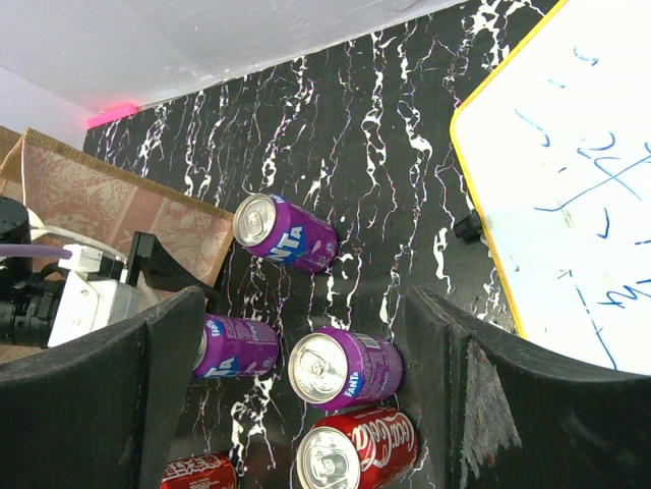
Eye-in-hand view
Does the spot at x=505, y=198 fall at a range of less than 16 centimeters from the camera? no
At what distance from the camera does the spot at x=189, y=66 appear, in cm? 67.1 centimeters
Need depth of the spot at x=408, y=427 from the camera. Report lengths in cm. 36.0 centimeters
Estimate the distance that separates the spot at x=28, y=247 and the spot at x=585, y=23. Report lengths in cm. 40.5 centimeters
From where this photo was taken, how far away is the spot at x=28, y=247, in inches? 10.0 inches
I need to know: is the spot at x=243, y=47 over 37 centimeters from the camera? yes
